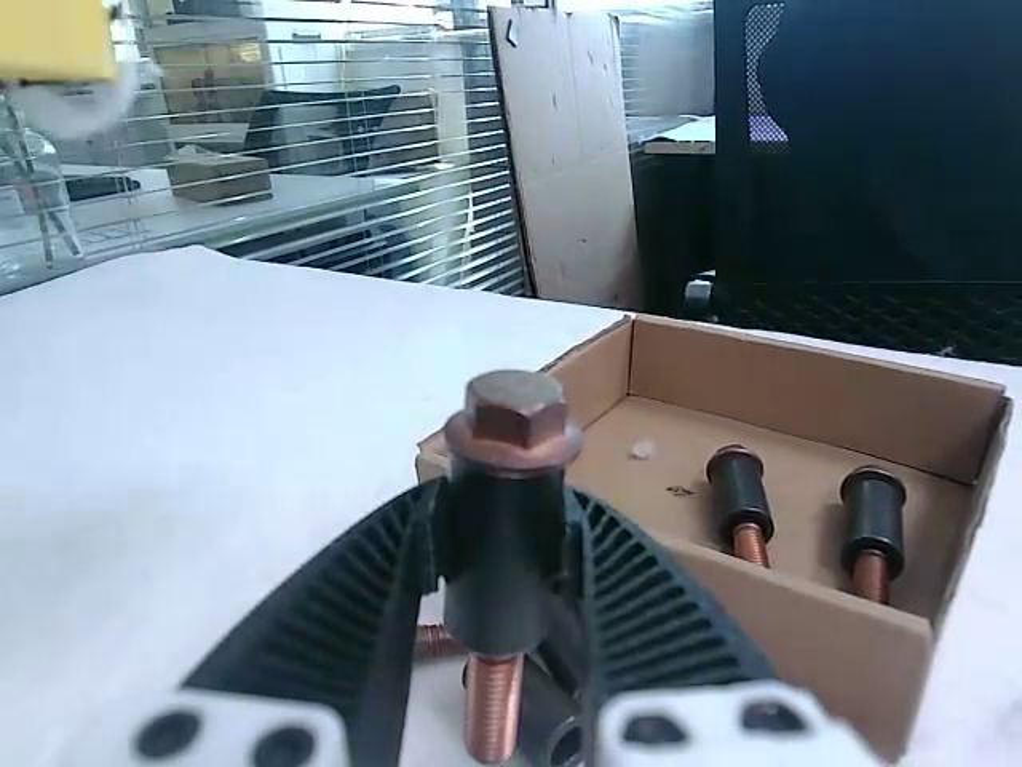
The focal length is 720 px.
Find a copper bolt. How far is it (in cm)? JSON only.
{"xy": [491, 678], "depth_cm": 13.7}
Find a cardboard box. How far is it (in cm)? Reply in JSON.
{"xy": [693, 390], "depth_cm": 36.1}
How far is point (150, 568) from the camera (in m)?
0.281
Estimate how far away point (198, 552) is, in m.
0.289
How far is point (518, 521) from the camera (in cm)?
12.0
